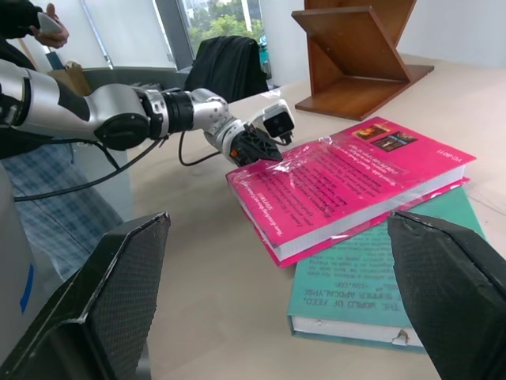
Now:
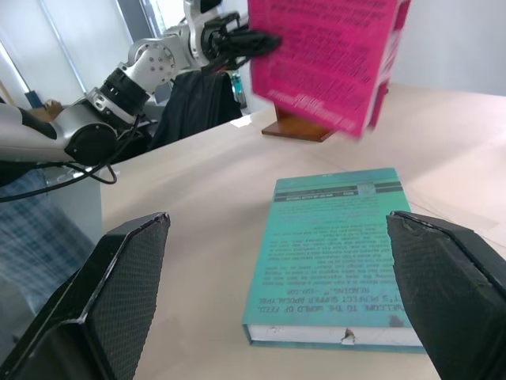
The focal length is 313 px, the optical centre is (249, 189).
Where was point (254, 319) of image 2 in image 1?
[299, 311]
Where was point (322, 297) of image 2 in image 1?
[375, 293]
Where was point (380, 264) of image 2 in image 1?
hidden
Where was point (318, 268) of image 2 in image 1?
[368, 261]
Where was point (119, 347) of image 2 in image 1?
on the gripper
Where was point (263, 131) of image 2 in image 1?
[297, 106]
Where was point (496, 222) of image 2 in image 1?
out of view
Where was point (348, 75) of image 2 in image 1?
moved
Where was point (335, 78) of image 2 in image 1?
moved
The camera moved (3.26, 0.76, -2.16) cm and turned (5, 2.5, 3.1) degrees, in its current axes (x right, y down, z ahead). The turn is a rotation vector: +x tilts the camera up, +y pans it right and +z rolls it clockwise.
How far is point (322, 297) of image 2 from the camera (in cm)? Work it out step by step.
Same point in image 1: (375, 293)
Lens distortion: small
Corrected for the turn = (375, 293) rotated by (-5, -2.5, -3.1) degrees = (369, 315)
Disparity in x = 369 − 322 = 47 px
Pixels from centre = 369 − 249 = 120 px
Depth = (focal length × move right − pixels from centre × move ahead) / disparity = (313 × 3.26 − 120 × (-2.16)) / 47 = (1020.38 − (-259.2)) / 47 = 1279.58 / 47 = 27.2 cm
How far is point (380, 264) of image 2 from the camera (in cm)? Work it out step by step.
Same point in image 1: hidden, so can't triangulate
Depth ≈ 28.8 cm
